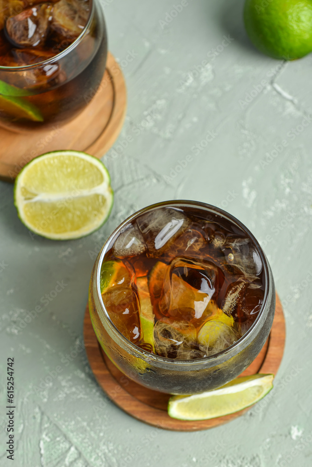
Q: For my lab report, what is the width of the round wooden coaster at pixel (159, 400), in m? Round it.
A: 0.09 metres
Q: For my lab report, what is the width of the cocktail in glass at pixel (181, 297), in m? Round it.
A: 0.09 metres
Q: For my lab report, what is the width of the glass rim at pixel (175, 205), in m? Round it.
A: 0.08 metres
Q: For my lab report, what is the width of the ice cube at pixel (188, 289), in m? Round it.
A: 0.03 metres
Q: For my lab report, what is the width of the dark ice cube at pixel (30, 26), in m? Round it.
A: 0.03 metres
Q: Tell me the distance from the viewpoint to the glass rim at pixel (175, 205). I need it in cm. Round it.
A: 31 centimetres
